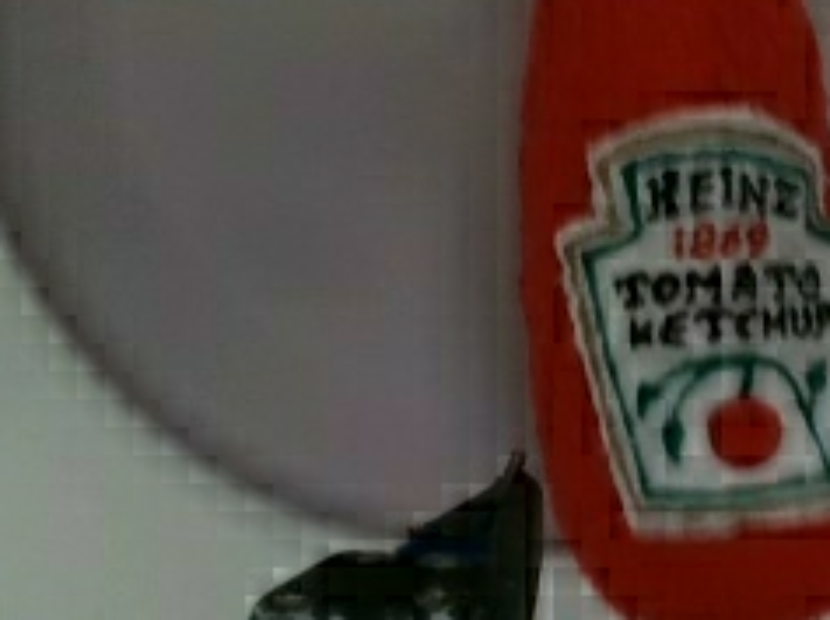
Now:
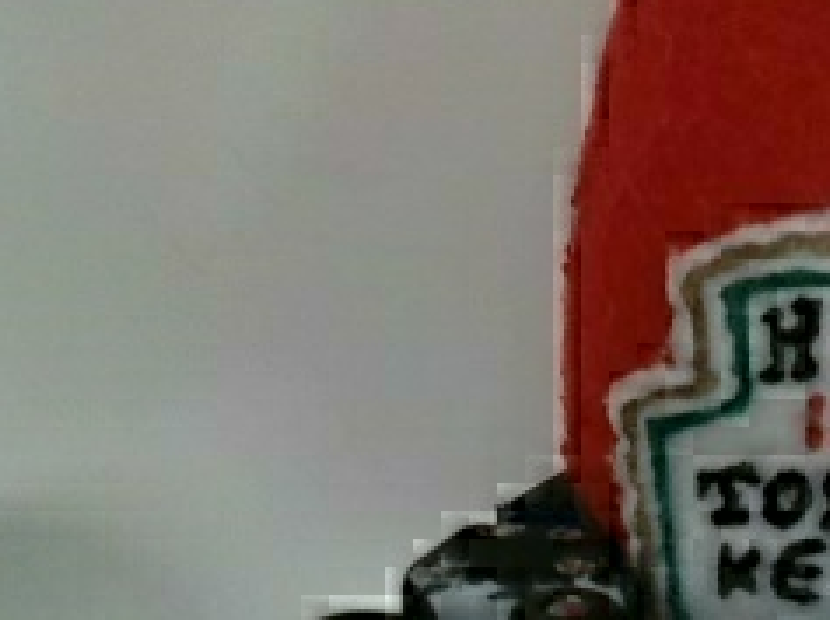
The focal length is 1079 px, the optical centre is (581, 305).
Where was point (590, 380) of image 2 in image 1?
moved
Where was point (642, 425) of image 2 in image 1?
moved
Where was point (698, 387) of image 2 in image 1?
moved
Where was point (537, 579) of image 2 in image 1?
on the gripper
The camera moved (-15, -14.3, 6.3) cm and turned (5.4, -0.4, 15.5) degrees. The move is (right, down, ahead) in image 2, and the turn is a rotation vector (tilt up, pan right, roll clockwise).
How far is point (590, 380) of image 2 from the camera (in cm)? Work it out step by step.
In image 1: it moved, so can't triangulate
Estimated depth ≈ 14.1 cm
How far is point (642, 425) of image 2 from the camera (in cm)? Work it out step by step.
In image 1: it moved, so can't triangulate
Estimated depth ≈ 13.3 cm
